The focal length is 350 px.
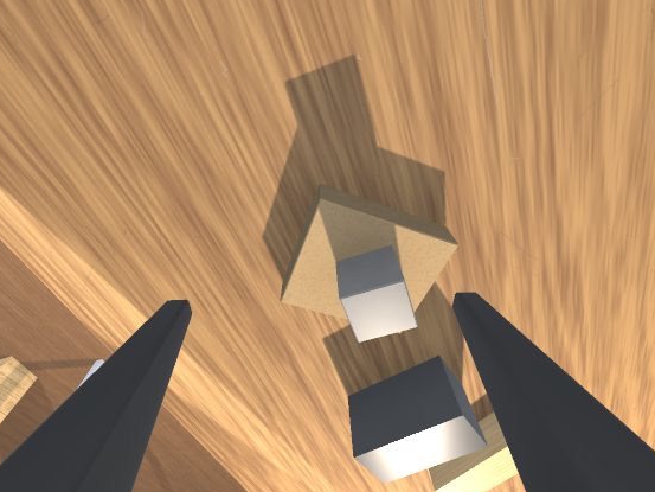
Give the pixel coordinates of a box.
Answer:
(355,235)

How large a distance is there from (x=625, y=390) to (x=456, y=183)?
31.4 cm

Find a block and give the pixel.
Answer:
(374, 294)

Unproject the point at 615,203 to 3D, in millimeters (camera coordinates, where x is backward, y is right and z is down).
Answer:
(-249, 204, -30)

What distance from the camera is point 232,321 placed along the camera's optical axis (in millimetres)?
295

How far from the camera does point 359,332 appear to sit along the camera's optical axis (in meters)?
0.215

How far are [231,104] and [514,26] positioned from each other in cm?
16.4

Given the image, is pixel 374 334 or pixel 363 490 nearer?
pixel 374 334

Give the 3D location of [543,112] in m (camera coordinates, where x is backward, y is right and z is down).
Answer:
(-0.215, 0.132, -0.082)

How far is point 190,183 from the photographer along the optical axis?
0.230m

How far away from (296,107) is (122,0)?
10.3 centimetres

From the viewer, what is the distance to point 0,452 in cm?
191.2

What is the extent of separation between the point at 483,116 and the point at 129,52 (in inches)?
8.23

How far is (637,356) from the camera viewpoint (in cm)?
33.4

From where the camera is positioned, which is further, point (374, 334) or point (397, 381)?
point (397, 381)

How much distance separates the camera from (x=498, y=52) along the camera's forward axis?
197 millimetres

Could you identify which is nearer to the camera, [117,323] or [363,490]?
[117,323]

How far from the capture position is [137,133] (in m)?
0.213

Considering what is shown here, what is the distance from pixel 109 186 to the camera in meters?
0.230
